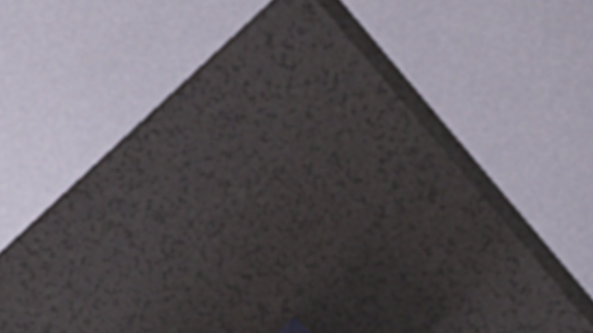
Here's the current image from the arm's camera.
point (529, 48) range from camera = 41 inches
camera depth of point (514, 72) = 41 inches
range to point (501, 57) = 41 inches
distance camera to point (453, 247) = 10 inches
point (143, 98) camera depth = 45 inches
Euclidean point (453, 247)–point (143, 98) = 37 inches
